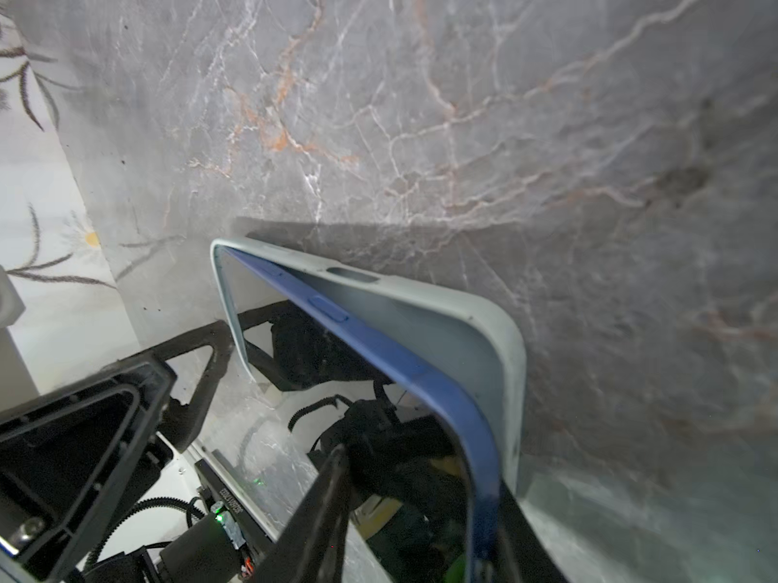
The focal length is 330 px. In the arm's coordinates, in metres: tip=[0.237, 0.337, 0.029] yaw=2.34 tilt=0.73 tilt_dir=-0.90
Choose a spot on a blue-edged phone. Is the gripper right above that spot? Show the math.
Blue-edged phone: at (482, 529)
Spot straight below the gripper: (404, 467)
Gap right in the image ~ 0.028 m
Gap up in the image ~ 0.010 m (as if seen from straight overhead; perspective puts the point's pixel below the landing spot)
Image right, in the arm's axes = (cos(yaw), sin(yaw)) = (cos(2.34), sin(2.34)) = (-0.696, 0.718)
Image up, in the arm's axes = (-sin(yaw), cos(yaw)) = (-0.718, -0.696)
Move = gap right * image right + gap up * image up = 0.028 * (-0.696, 0.718) + 0.010 * (-0.718, -0.696) = (-0.027, 0.013) m
Target = tip + move = (0.237, 0.337) + (-0.027, 0.013) = (0.210, 0.350) m
Distance to move = sqrt((-0.027)**2 + 0.013**2) = 0.030 m
Lined up (within 0.02 m)? 0.030 >= 0.02, so no
